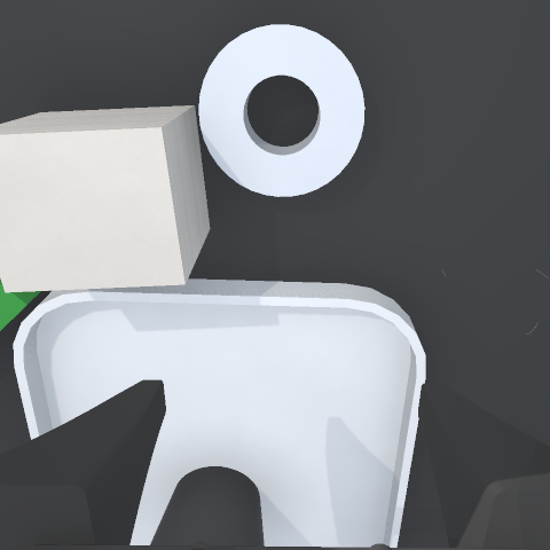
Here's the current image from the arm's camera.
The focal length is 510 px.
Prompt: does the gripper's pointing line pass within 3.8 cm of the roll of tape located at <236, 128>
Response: no

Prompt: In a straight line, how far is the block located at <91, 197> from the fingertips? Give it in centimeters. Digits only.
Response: 9.9

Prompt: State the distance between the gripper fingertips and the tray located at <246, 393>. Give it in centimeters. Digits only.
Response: 14.0

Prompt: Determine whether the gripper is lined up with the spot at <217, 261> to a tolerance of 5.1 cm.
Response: yes

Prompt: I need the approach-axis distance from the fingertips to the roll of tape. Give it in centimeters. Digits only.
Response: 9.2

